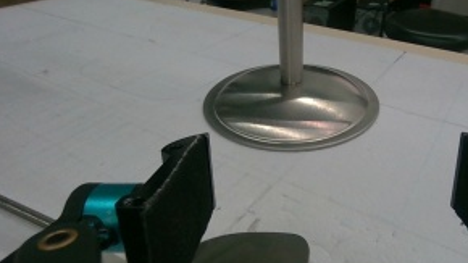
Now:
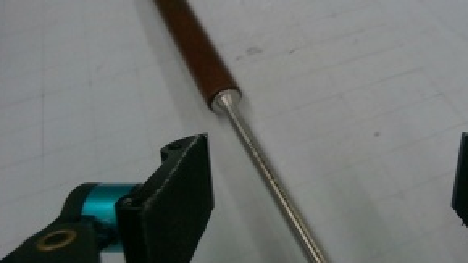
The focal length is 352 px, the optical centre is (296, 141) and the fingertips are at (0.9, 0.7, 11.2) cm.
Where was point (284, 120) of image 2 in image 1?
[24, 180]
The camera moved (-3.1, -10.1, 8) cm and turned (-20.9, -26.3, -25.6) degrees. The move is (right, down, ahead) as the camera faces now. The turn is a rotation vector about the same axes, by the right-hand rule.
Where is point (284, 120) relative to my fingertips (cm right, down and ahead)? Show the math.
Match in image 1: (24, 180)
Lens distortion: small
Corrected for the turn = (24, 180) rotated by (20.9, 26.3, 25.6) degrees = (247, -18)
Parallax in y = -18 − 120 = -138 px
Pixels from centre = -18 − 141 = -159 px
Depth = (focal length × move down − pixels from centre × move ahead) ÷ parallax = (352 × (-10.1) − (-159) × 8) ÷ (-138) = (-3555.2 − (-1272)) ÷ (-138) = -2283.2 ÷ (-138) = 16.5 cm
Right of the camera = (x − centre x) × depth ÷ focal length = (284 − 296) × 16.5 ÷ 352 = -0.6 cm
Down from the camera = (y − centre y) × depth ÷ focal length = (120 − 141) × 16.5 ÷ 352 = -1.0 cm
From the fingertips = (right, down, depth) − fingertips = (-0.6, -1.0, 16.5) − (0.9, 0.7, 11.2) = (-1.5, -1.7, 5.3) cm
Would closing now pinch that exact spot? no
